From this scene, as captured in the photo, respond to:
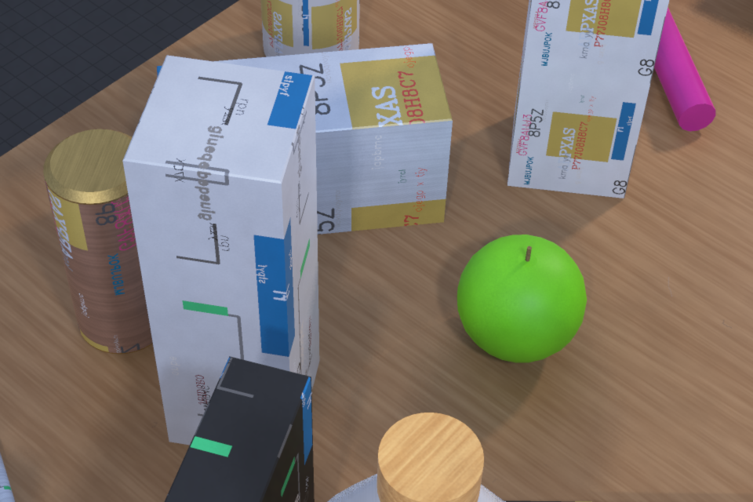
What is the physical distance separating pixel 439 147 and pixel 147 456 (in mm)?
243

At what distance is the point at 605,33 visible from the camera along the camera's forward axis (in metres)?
0.79

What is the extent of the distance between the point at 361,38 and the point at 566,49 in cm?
22.0

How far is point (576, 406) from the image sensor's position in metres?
0.79

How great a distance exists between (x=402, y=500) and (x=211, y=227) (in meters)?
0.26

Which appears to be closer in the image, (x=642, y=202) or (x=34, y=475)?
(x=34, y=475)

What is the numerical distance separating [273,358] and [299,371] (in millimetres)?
41

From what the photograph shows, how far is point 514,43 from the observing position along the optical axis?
0.99 metres

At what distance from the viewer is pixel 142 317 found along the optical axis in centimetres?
78.1

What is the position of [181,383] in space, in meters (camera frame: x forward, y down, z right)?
(0.719, 0.068, -0.100)

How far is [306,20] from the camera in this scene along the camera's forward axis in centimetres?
91.3

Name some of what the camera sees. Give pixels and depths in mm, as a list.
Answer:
- can (99, 239): 723 mm

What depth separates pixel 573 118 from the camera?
0.84 m

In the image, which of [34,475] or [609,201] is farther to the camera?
[609,201]

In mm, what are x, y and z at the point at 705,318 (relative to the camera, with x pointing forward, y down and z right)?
(829, 40, 194)

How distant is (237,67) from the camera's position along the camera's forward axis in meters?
0.64

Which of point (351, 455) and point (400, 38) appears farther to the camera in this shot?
point (400, 38)

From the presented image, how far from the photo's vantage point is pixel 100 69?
223.0 cm
